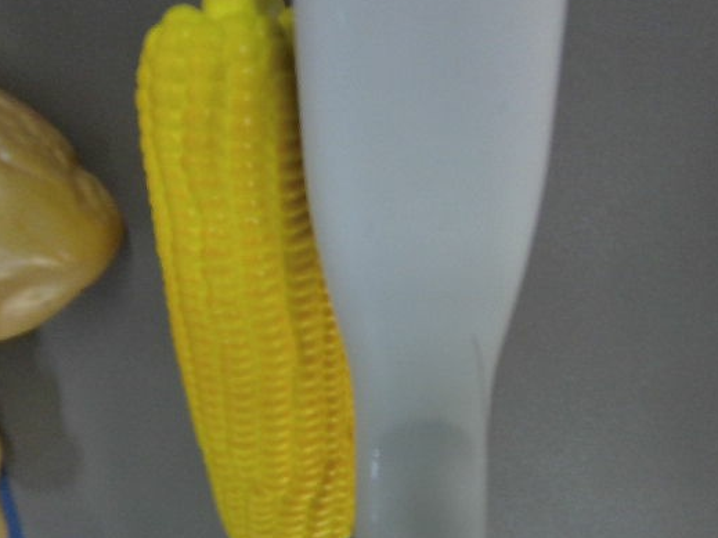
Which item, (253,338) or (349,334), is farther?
(253,338)

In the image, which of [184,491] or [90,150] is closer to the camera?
[90,150]

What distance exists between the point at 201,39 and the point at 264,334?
0.061 metres

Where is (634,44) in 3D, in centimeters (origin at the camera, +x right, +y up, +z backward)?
(7.2, 5.9, -16.9)

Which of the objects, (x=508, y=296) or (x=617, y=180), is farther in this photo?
(x=617, y=180)

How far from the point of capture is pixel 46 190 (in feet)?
0.572

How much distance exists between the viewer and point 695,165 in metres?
0.178

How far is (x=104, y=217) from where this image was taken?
184mm

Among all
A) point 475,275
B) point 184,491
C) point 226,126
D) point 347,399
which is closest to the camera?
point 475,275

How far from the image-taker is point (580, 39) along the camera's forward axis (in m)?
0.169

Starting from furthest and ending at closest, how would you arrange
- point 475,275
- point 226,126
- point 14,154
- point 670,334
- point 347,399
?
1. point 670,334
2. point 14,154
3. point 347,399
4. point 226,126
5. point 475,275

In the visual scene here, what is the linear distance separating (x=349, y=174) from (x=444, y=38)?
0.024m

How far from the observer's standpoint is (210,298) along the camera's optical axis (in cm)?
13.8

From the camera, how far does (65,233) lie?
0.580 feet

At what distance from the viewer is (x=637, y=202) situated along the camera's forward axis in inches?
7.19

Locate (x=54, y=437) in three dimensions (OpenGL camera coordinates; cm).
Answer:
(-10.8, -6.0, -22.5)

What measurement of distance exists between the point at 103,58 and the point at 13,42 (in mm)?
26

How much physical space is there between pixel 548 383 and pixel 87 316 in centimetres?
15.0

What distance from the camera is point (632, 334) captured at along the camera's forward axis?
0.197 m

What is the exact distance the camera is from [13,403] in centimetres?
22.2

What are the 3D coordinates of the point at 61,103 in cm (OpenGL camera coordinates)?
(-8.4, 4.7, -18.0)

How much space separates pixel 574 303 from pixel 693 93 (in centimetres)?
6.6

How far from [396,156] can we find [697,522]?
19.5 centimetres
